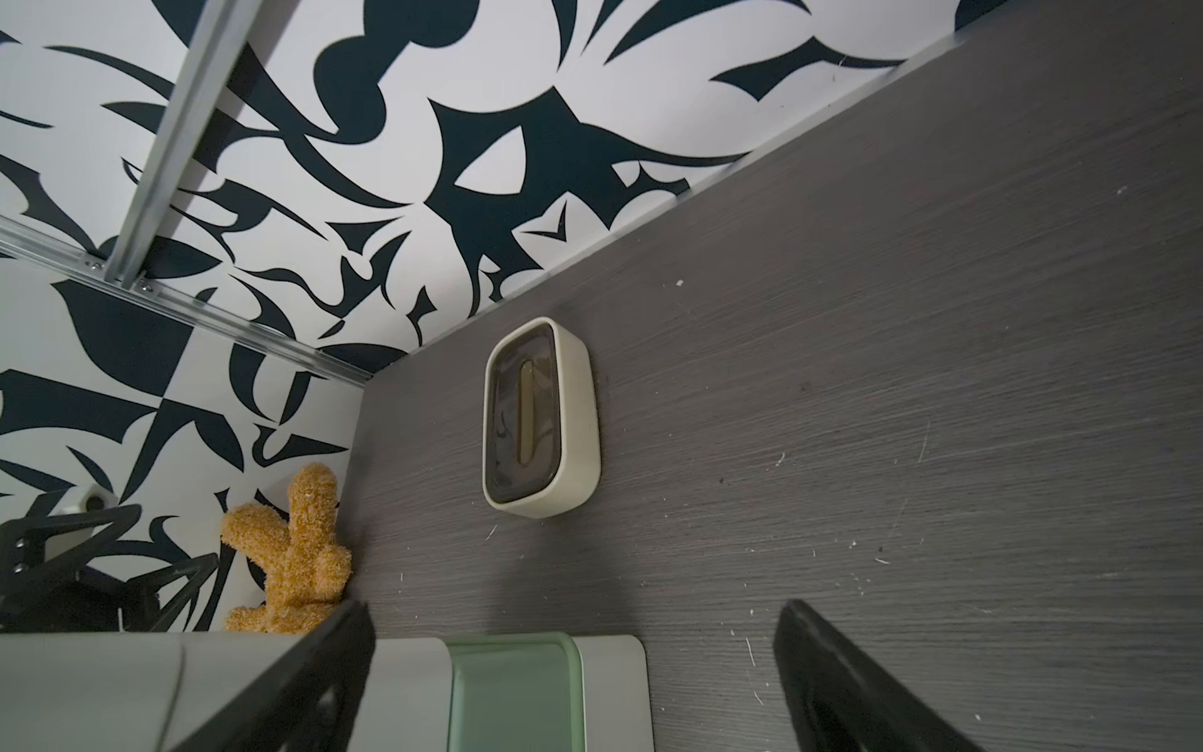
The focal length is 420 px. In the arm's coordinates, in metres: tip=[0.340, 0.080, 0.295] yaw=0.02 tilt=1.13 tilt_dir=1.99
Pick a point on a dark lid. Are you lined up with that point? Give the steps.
Dark lid: at (524, 440)
Where the gripper would land if lowered straight down: (843, 636)
Error right in the image ~ -0.243 m
Error up in the image ~ 0.167 m
Image right, in the arm's axes = (cos(yaw), sin(yaw)) = (cos(0.02), sin(0.02)) = (1.000, 0.020)
Image up, in the arm's axes = (-sin(yaw), cos(yaw)) = (-0.020, 1.000)
Move = error right * image right + error up * image up = -0.243 * (1.000, 0.020) + 0.167 * (-0.020, 1.000) = (-0.246, 0.162) m
Target = tip + move = (0.340, 0.080) + (-0.246, 0.162) = (0.094, 0.242) m
Distance to move = sqrt((-0.246)**2 + 0.162**2) = 0.295 m
Lined up (within 0.02 m)? 0.295 >= 0.02, so no
